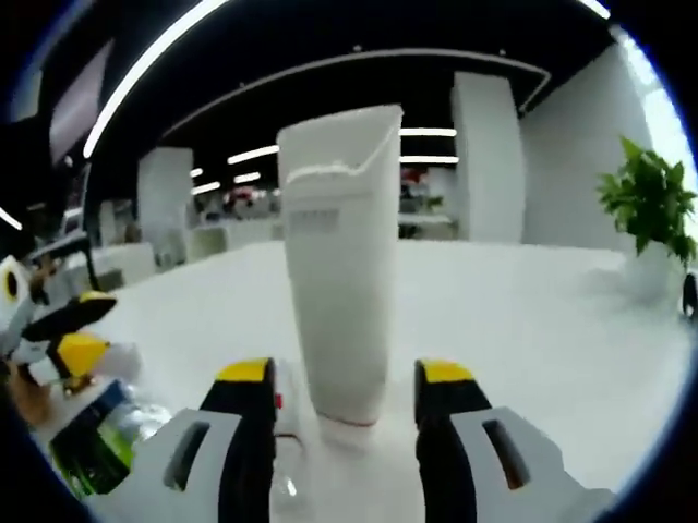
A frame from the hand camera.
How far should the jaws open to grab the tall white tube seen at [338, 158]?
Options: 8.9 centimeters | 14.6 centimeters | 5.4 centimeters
5.4 centimeters

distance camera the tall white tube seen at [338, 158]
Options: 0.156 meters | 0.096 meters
0.096 meters

